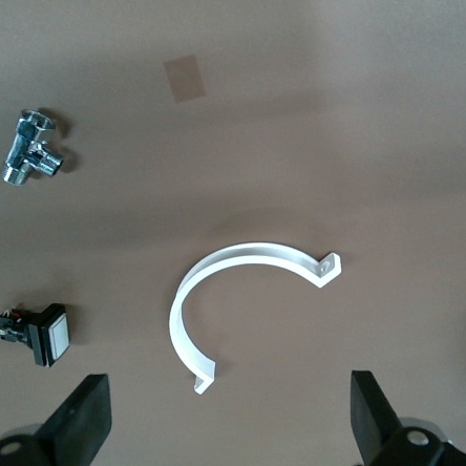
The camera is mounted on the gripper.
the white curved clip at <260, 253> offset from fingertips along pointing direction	192 mm
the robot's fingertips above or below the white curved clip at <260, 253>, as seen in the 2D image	below
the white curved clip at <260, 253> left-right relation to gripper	right
